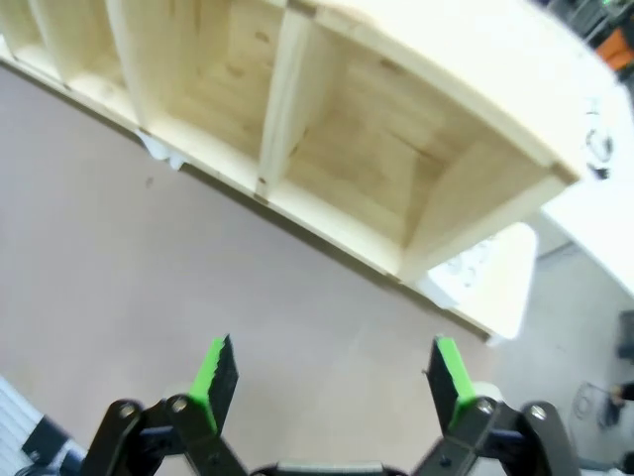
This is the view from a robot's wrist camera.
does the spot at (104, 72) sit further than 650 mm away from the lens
No.
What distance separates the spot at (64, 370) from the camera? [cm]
36.1 cm or so.
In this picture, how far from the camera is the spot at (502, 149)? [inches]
Its depth is about 11.8 in.
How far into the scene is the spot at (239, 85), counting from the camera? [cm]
Depth: 46.9 cm.
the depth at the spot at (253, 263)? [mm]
467 mm or so.
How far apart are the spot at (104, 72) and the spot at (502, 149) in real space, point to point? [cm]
Somewhere around 53.9 cm.
